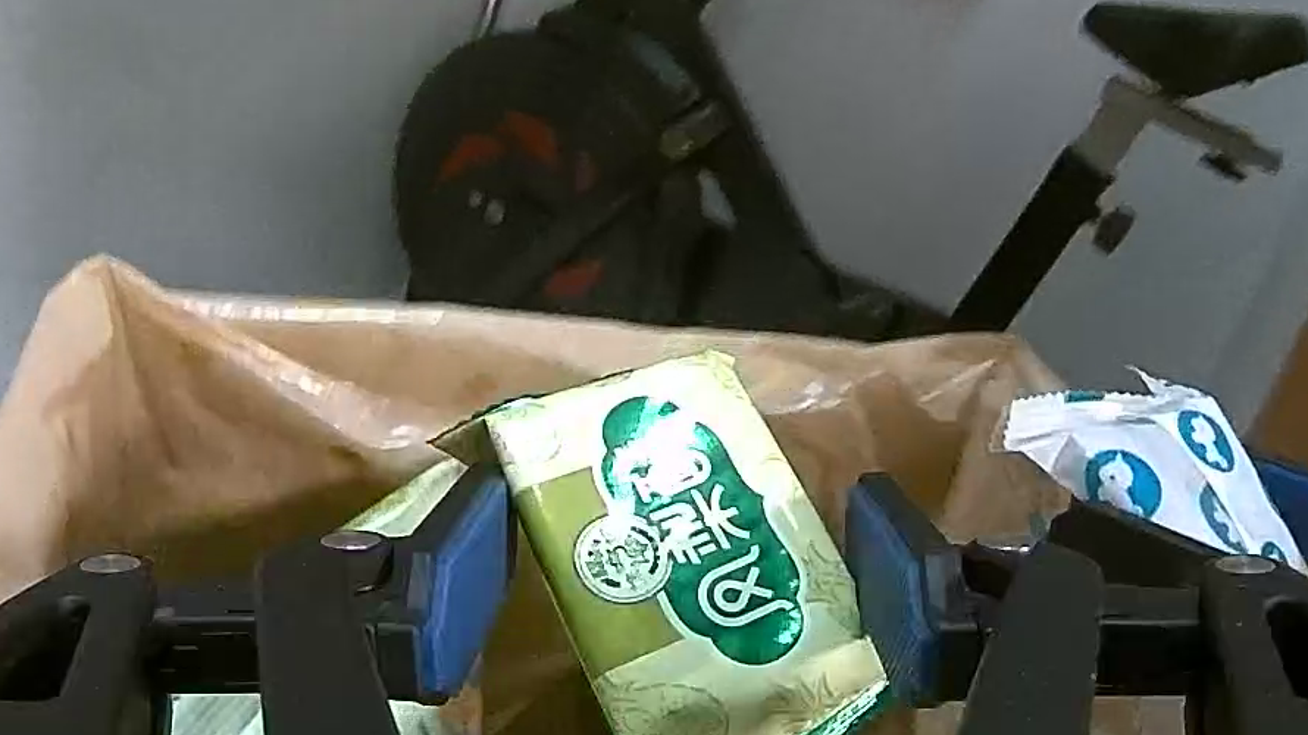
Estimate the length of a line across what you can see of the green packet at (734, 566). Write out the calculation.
Real span: about 3.7 cm
Edges: (565, 622), (829, 535)
Span in pixels = sqrt((829 - 565)^2 + (622 - 535)^2) = 278 px
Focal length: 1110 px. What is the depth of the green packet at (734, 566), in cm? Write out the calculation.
Distance from the camera = focal length * real span / span in pixels = 1110 * 3.7 / 278 = 14.8 cm
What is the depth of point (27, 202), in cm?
103.3
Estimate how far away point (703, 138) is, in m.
1.231
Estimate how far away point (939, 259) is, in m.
1.385
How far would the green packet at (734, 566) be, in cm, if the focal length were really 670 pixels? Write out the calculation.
Distance from the camera = focal length * real span / span in pixels = 670 * 3.7 / 278 = 8.9 cm
